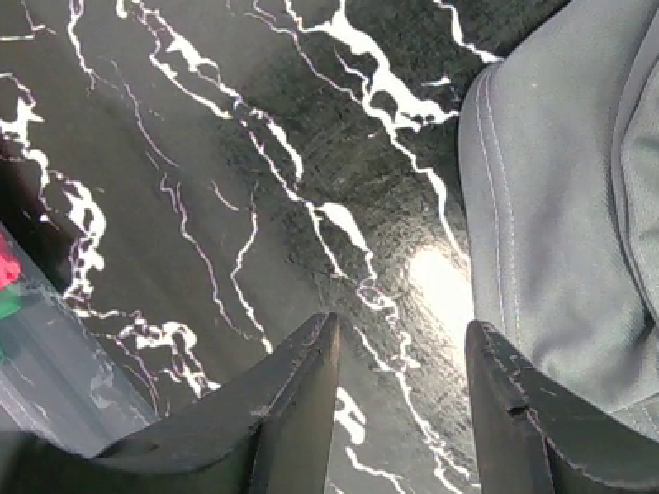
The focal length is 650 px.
From the viewpoint of this shot, is the point at x=651, y=129 under 400 millimetres away? Yes or no?
yes
From the viewpoint of this shot, is the point at x=346, y=22 under 200 millimetres away? Yes or no?
no
From the viewpoint of this shot, is the point at x=273, y=40 under 200 millimetres away? Yes or no?
no
From the viewpoint of this shot, is the point at x=562, y=471 under 120 millimetres away? Yes or no?
yes
From the viewpoint of this shot, is the point at x=170, y=217 under 240 millimetres away? Yes or no?
no
From the viewpoint of this shot, is the point at x=190, y=116 under 730 millimetres away? Yes or no?
yes
Estimate the distance from the camera to the point at x=139, y=137. I need it in mm.
It's about 304 millimetres away.
From the point at x=562, y=471, how far is the point at x=139, y=137? I need it in mm.
Around 274 millimetres, point to point.
